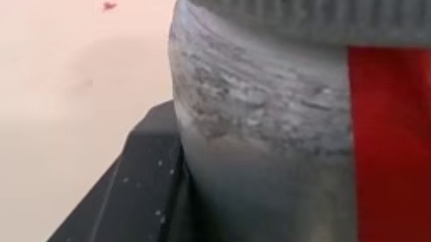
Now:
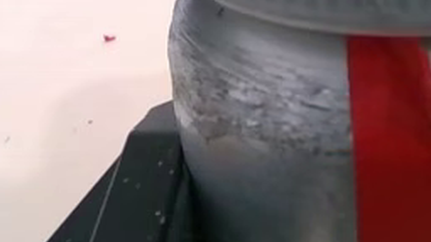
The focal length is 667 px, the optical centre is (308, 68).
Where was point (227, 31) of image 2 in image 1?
moved
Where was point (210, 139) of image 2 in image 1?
on the gripper
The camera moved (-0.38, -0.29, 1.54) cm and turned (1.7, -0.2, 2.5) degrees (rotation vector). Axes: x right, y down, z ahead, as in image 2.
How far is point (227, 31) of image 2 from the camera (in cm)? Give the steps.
In image 1: it moved, so can't triangulate
Estimated depth ≈ 6.1 cm
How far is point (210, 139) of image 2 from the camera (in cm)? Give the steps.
In image 1: it moves with the camera, so can't triangulate
Estimated depth ≈ 6.5 cm
